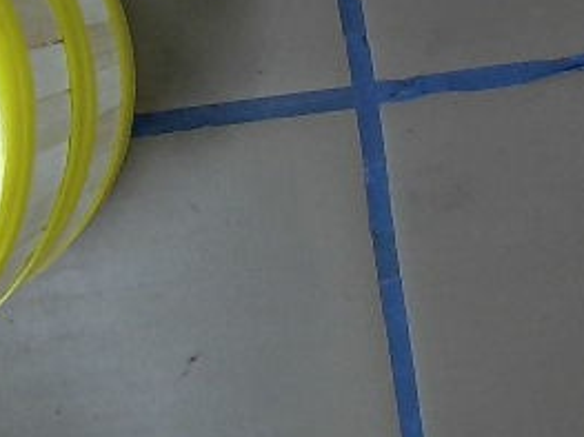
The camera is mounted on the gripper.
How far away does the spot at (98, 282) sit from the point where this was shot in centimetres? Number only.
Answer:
47.9
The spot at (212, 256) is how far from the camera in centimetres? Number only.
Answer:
46.9
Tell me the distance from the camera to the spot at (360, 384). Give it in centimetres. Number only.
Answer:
47.6
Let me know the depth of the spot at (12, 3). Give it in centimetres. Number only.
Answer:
34.0
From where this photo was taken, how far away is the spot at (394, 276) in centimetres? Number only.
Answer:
46.1
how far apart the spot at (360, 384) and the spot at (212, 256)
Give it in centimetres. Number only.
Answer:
8.9
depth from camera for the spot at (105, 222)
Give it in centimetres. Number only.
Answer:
47.2
